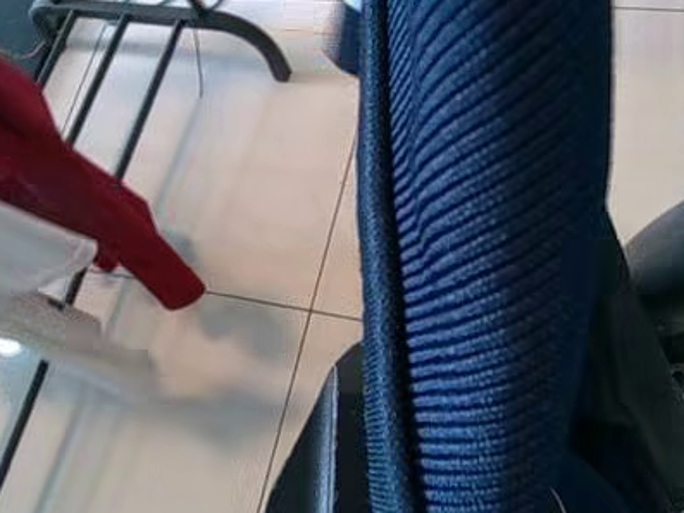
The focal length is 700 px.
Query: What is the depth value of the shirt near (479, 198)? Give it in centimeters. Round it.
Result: 6
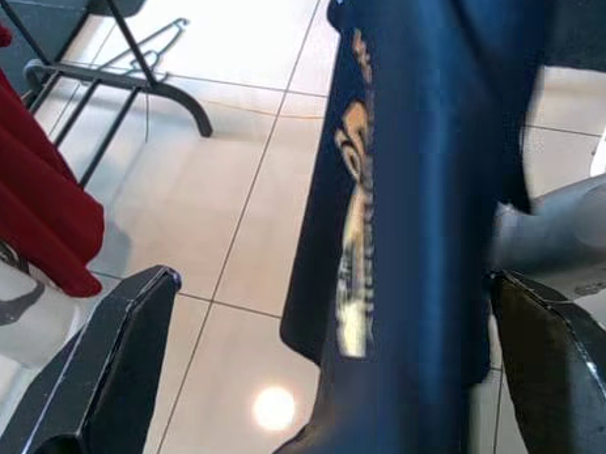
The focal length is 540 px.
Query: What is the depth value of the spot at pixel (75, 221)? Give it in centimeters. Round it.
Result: 78
